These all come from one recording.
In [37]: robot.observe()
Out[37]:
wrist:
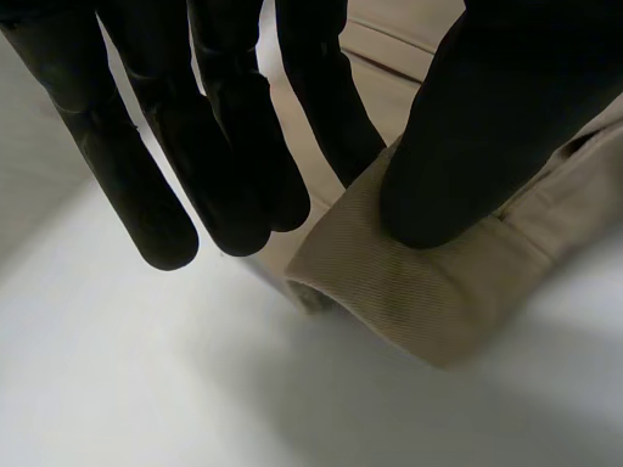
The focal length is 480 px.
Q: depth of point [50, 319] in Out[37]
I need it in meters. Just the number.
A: 0.389
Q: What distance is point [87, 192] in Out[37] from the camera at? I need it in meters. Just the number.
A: 0.692
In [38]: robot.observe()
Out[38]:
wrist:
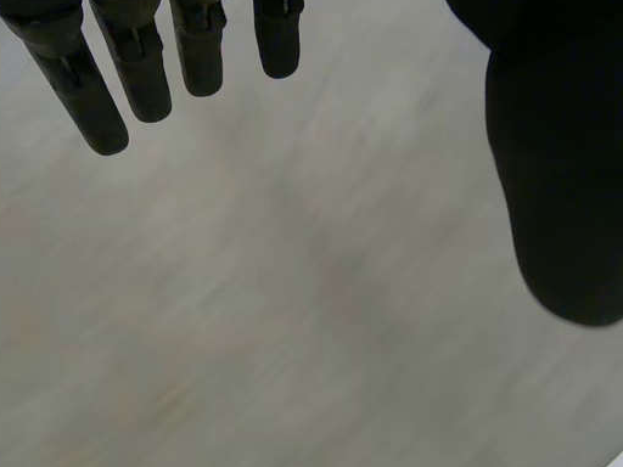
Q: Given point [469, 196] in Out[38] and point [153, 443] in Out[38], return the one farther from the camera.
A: point [469, 196] in Out[38]
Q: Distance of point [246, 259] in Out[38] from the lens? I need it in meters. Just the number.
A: 0.640
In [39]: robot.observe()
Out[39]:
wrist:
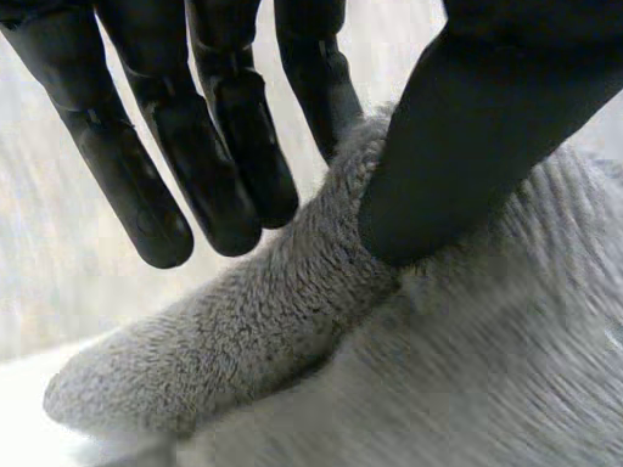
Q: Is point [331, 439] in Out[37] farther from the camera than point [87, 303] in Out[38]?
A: no
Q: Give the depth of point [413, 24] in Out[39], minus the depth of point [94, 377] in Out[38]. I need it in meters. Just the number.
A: 0.152
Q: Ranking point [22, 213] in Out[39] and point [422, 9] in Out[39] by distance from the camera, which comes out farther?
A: point [422, 9] in Out[39]
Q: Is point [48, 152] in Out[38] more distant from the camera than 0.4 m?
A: yes
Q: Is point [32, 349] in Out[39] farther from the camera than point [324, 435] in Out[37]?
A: yes
